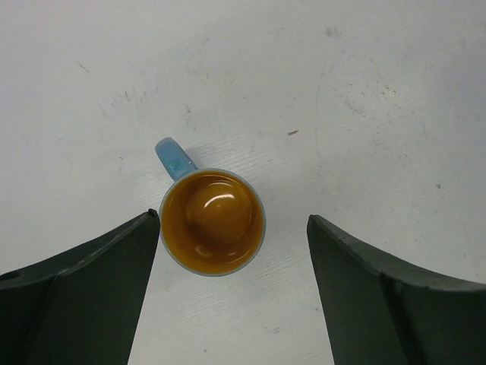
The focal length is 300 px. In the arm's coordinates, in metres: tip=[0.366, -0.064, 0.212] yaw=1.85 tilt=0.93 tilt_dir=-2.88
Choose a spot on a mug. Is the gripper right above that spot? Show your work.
Mug: pixel (213, 223)
Spot straight below the gripper: (234, 211)
Gap right in the image ≈ -0.019 m
Gap up in the image ≈ -0.010 m
Image right, in the arm's axes = (cos(yaw), sin(yaw)) = (cos(1.85), sin(1.85)) = (-0.276, 0.961)
Image up, in the arm's axes = (-sin(yaw), cos(yaw)) = (-0.961, -0.276)
Move = gap right × image right + gap up × image up = -0.019 × (-0.276, 0.961) + (-0.010) × (-0.961, -0.276) = (0.015, -0.015) m
Target = tip + move = (0.366, -0.064) + (0.015, -0.015) = (0.381, -0.079) m
Length of the move = √(0.015² + (-0.015)²) = 0.021 m
Lined up (within 0.02 m)? 0.021 ≥ 0.02, so no
